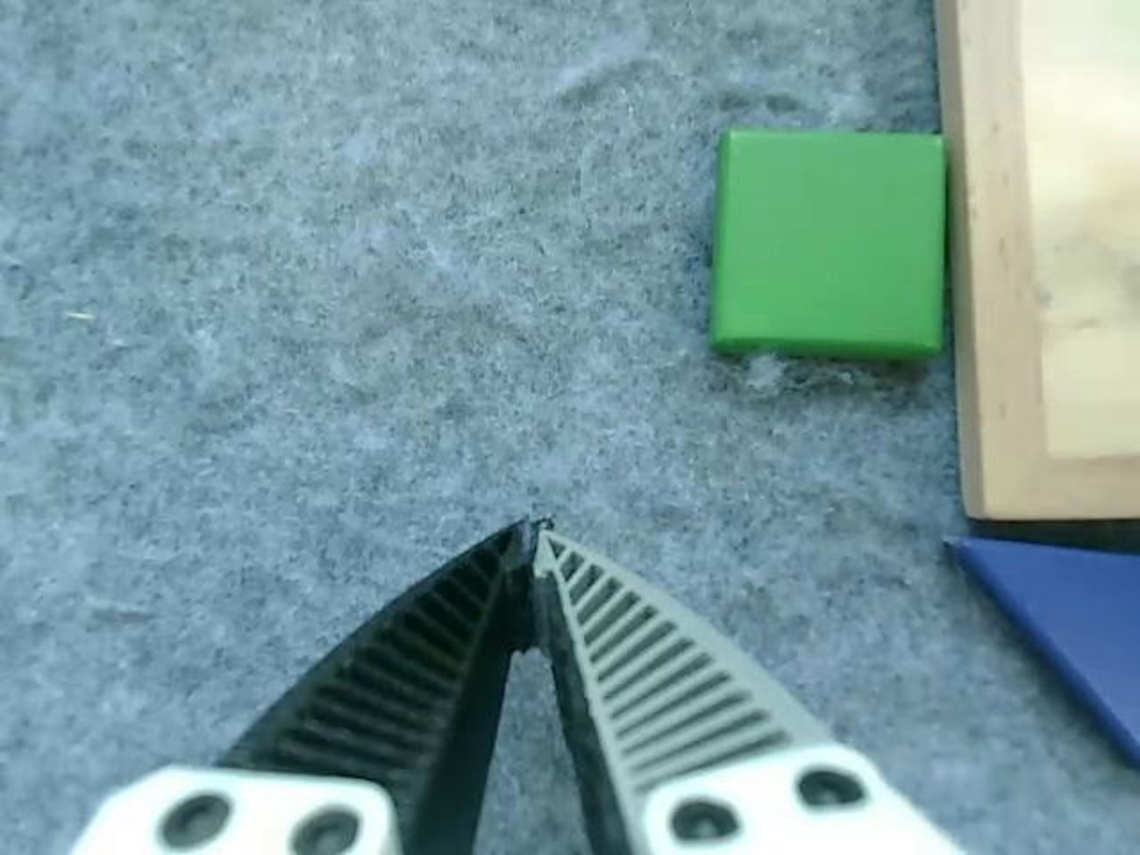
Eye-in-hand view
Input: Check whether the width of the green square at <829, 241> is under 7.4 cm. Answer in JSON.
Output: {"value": true}
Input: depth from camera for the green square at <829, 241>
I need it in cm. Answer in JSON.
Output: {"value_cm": 12}
